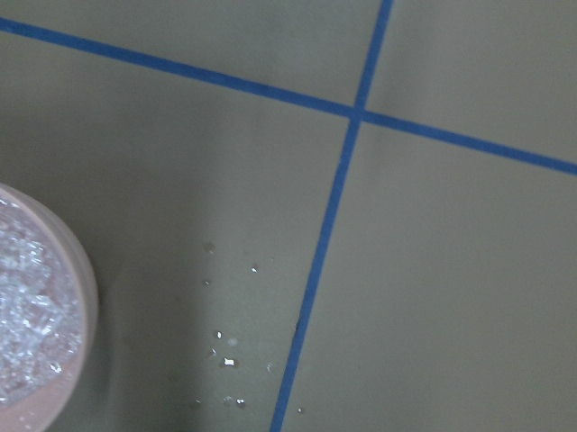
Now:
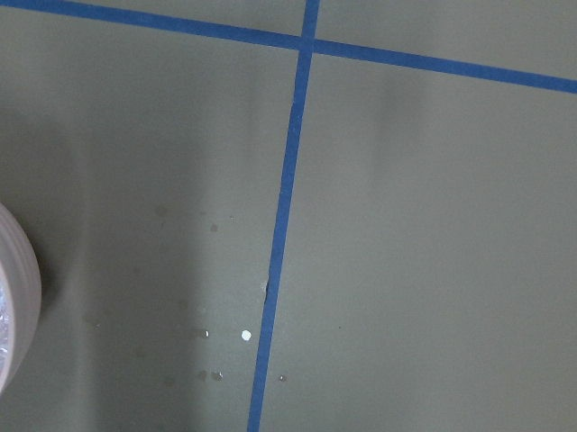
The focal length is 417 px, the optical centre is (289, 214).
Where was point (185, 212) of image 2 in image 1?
[231, 250]
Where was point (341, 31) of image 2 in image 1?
[388, 106]
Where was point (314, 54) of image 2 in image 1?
[362, 123]
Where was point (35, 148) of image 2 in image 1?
[102, 179]
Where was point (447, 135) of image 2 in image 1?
[470, 204]
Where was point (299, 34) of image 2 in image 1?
[352, 105]
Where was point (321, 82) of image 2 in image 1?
[366, 147]
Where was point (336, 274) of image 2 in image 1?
[360, 318]
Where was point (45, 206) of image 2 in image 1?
[104, 232]
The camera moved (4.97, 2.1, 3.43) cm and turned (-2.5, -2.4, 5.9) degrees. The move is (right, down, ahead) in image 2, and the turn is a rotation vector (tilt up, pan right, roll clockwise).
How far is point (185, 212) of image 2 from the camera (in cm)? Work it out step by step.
In image 1: (231, 250)
Lens distortion: small
Corrected for the turn = (231, 250) rotated by (2.5, 2.4, -5.9) degrees = (252, 236)
Shift in x = 252 - 185 = 67 px
Pixels from centre = 252 - 289 = -37 px
Depth = (focal length * move right - pixels from centre * move ahead) / shift = (417 * 4.97 - (-37) * 3.43) / 67 = (2072.49 - (-126.91)) / 67 = 2199.4 / 67 = 32.8 cm
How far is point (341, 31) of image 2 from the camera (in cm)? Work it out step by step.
In image 1: (388, 106)
Lens distortion: small
Corrected for the turn = (388, 106) rotated by (2.5, 2.4, -5.9) degrees = (395, 74)
Shift in x = 395 - 341 = 54 px
Pixels from centre = 395 - 289 = 106 px
Depth = (focal length * move right - pixels from centre * move ahead) / shift = (417 * 4.97 - 106 * 3.43) / 54 = (2072.49 - 363.58) / 54 = 1708.91 / 54 = 31.6 cm
